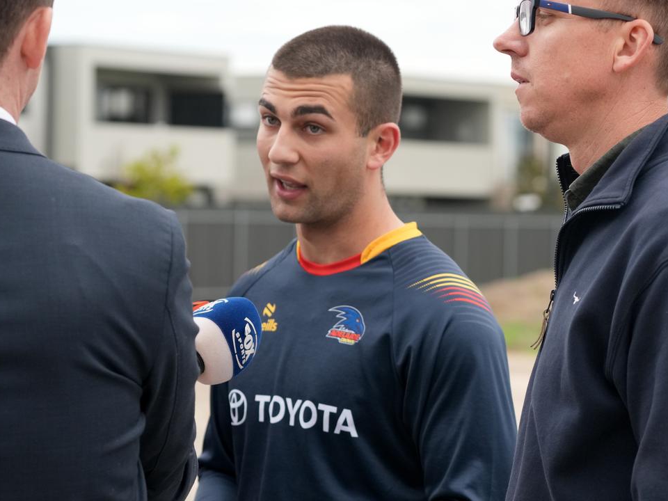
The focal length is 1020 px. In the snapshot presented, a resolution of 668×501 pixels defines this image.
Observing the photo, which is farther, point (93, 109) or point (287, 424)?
point (93, 109)

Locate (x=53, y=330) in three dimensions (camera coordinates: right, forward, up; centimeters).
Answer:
(-52, 188, -15)

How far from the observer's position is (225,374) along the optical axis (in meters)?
2.46

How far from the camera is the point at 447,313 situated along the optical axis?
3153 millimetres

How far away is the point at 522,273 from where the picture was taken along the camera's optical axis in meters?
34.3

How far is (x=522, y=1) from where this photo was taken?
101 inches

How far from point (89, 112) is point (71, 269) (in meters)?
31.4

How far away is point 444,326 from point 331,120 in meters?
0.93

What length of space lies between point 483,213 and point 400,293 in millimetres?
30268

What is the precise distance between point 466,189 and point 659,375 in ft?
134

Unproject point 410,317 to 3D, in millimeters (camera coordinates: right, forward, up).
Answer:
(238, 3223, -210)

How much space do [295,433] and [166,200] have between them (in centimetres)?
2811

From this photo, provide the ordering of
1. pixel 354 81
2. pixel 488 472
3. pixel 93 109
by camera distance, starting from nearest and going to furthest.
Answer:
1. pixel 488 472
2. pixel 354 81
3. pixel 93 109

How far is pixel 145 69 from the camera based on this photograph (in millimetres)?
33559

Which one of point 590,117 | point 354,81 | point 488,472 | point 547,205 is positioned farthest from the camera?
point 547,205

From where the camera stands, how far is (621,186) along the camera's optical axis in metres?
2.26

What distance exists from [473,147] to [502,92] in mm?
3494

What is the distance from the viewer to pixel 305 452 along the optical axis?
10.6 ft

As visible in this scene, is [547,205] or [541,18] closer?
[541,18]

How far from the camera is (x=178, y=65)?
33603 mm

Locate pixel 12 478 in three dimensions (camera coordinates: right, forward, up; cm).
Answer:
(-60, 188, -42)

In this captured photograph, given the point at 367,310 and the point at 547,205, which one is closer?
the point at 367,310

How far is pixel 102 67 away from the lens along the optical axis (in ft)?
110
